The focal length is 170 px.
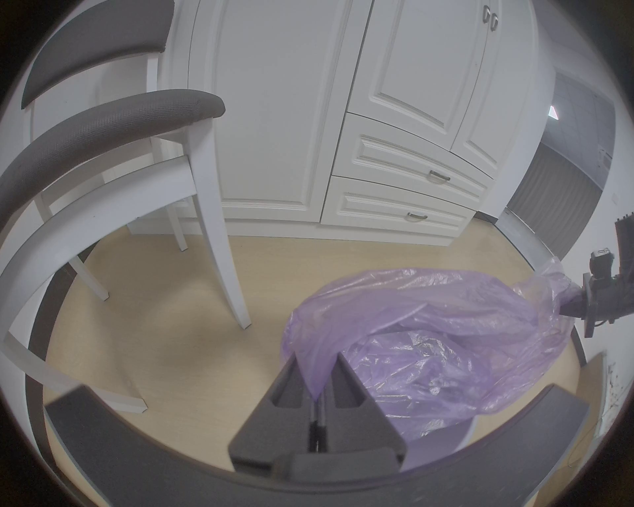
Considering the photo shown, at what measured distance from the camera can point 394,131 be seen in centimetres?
39.7

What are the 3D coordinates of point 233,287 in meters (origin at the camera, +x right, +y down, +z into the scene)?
(-0.140, 0.056, 0.270)

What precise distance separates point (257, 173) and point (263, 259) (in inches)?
10.77

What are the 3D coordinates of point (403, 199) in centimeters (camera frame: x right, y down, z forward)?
(31.6, -20.2, 57.2)

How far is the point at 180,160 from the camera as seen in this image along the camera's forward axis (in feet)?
0.377

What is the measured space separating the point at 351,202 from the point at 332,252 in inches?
7.71

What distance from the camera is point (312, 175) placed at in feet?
1.568

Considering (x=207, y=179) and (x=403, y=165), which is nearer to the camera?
(x=207, y=179)

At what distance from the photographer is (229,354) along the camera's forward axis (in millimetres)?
333

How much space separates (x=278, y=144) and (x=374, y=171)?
296 millimetres

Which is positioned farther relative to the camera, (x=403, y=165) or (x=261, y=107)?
(x=403, y=165)

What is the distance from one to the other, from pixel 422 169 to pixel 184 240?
84.9 centimetres

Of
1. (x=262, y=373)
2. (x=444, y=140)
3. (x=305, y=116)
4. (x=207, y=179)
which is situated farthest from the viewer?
(x=444, y=140)

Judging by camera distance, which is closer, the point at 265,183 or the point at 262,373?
the point at 262,373

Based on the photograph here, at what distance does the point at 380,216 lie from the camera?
2.040 feet

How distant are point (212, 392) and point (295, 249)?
49.1 cm

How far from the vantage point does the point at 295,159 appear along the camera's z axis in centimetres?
43.8

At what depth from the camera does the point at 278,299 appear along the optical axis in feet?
1.522

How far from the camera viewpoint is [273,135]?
0.381 m

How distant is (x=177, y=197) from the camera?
12.9 cm

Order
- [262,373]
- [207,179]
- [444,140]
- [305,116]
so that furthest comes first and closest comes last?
[444,140]
[305,116]
[262,373]
[207,179]

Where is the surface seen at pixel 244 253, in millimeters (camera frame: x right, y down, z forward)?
(-247, -2, 557)

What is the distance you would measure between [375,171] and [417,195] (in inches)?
8.42
